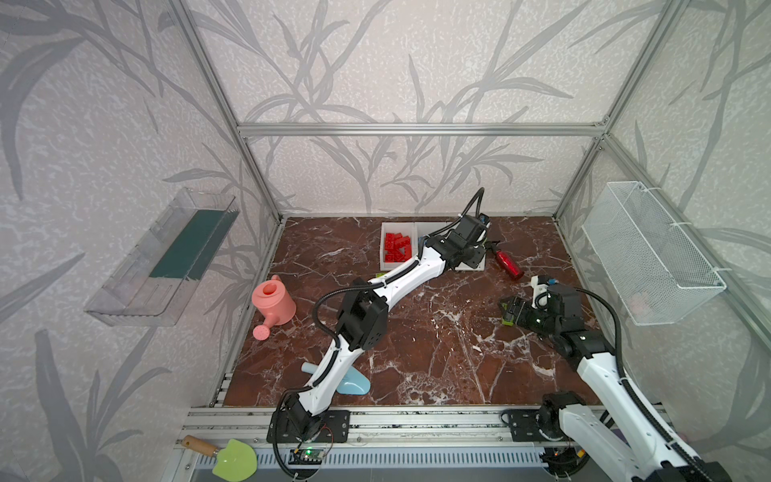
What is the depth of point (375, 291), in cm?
57.2
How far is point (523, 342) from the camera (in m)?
0.893
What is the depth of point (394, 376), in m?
0.833
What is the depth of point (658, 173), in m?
0.794
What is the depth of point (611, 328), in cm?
96.8
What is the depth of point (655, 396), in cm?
80.6
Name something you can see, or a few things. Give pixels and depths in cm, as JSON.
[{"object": "white wire basket", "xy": [669, 277], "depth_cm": 61.9}]
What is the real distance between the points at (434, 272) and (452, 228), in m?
0.139
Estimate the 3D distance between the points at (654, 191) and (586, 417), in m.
0.594
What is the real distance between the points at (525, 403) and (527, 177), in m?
0.780
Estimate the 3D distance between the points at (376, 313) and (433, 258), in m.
0.184
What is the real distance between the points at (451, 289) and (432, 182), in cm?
42.3
